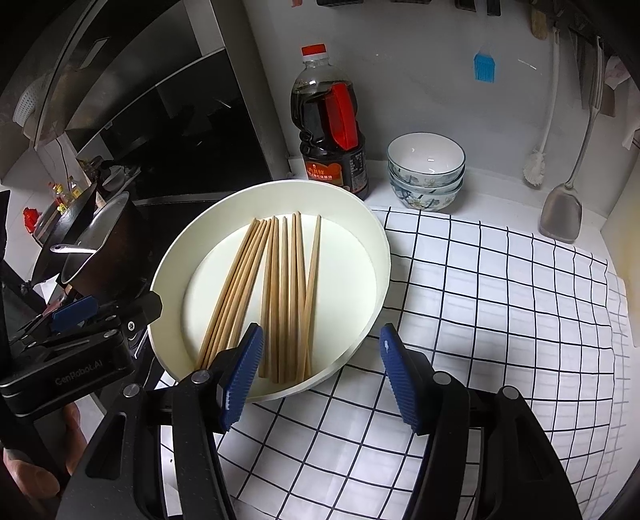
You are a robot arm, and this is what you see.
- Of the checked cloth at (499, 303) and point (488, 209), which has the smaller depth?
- The checked cloth at (499, 303)
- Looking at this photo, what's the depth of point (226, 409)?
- 0.070 meters
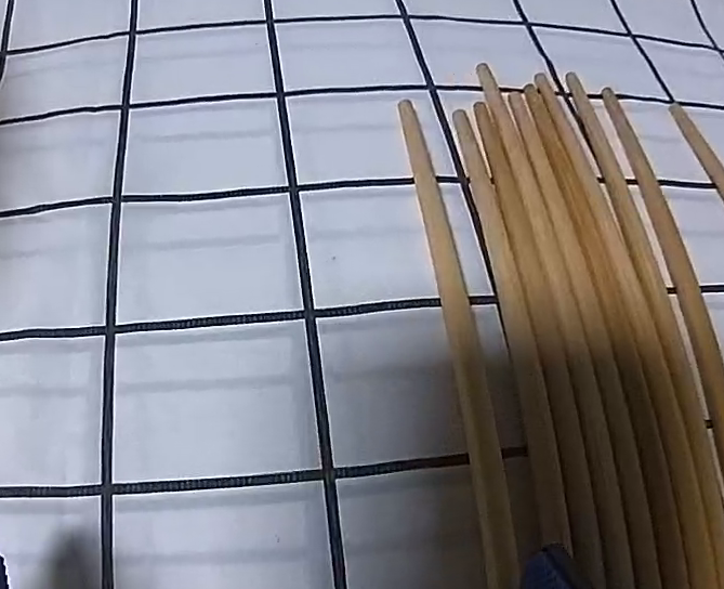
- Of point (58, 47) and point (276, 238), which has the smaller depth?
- Point (276, 238)
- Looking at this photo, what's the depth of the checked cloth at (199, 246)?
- 0.165 meters
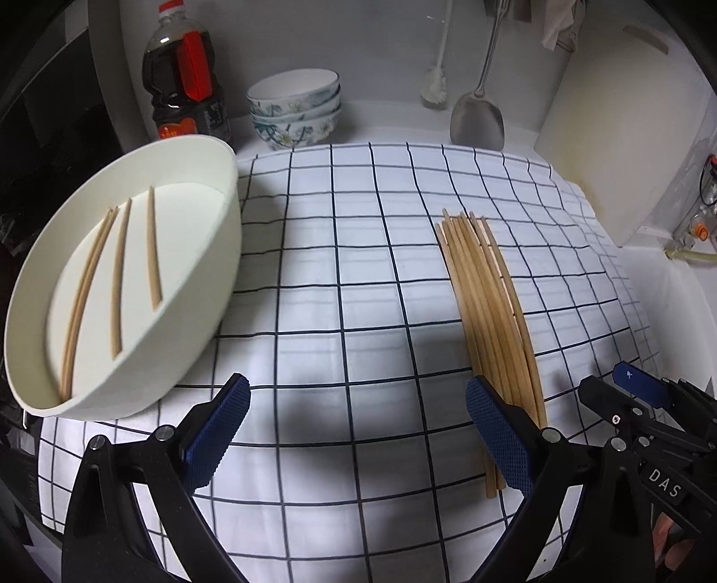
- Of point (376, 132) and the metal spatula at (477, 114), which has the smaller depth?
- The metal spatula at (477, 114)
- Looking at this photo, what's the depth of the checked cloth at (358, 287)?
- 0.217 meters
